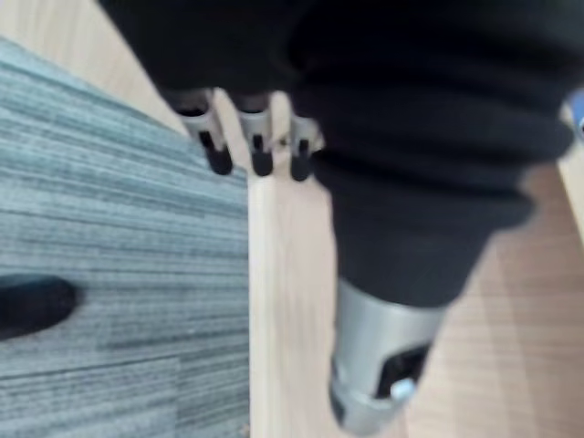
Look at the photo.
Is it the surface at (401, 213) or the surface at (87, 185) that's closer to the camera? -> the surface at (401, 213)
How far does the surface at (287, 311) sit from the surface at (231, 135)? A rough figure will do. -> 30 centimetres
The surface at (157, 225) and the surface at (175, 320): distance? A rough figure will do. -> 15 centimetres
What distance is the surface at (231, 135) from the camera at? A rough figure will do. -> 41 centimetres
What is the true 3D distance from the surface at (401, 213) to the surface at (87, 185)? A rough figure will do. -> 45 centimetres
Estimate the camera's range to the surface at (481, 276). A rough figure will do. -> 43 centimetres
